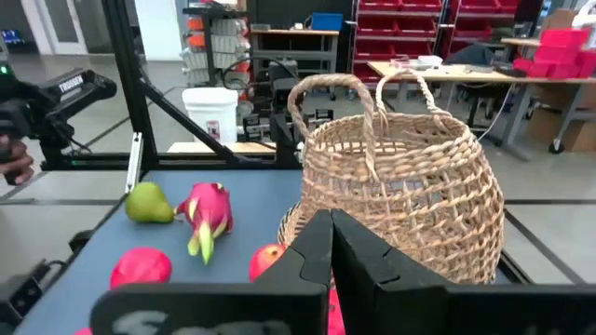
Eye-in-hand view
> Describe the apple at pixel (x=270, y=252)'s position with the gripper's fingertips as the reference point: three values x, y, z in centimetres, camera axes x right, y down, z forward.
[-5.2, 10.3, 33.1]
